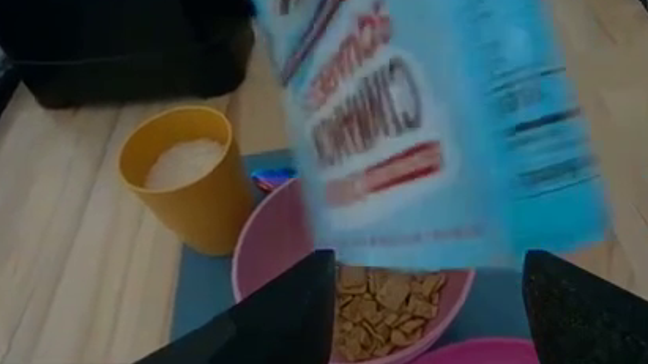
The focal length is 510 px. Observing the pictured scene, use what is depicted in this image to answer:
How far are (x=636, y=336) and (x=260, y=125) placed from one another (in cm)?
47.6

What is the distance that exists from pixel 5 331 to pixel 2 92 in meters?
0.306

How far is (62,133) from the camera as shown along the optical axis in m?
0.562

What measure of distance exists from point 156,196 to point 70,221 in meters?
0.185

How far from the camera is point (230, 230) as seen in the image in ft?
1.293

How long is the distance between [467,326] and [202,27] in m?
0.370

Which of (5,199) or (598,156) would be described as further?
(5,199)

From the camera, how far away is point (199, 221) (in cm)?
37.0

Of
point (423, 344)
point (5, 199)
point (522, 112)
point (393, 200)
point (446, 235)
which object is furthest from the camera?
point (5, 199)

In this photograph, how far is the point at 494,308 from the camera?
0.353m

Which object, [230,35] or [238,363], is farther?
[230,35]

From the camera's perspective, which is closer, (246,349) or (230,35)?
(246,349)

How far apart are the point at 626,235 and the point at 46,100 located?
581 millimetres

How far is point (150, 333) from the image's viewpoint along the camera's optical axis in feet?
1.292

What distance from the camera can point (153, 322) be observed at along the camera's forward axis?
0.399 metres

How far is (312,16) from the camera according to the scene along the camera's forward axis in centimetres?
18.5

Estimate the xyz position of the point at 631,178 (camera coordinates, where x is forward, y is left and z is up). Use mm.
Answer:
(403, -261, 3)

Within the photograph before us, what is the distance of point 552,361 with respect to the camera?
0.087 meters

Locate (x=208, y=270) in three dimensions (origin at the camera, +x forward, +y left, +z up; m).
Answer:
(0.419, 0.089, -0.070)

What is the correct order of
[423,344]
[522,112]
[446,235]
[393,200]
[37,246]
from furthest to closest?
[37,246], [423,344], [393,200], [446,235], [522,112]

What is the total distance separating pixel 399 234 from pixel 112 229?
36.6 cm

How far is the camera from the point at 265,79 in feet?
1.860

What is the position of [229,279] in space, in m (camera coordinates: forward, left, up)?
(0.410, 0.072, -0.076)
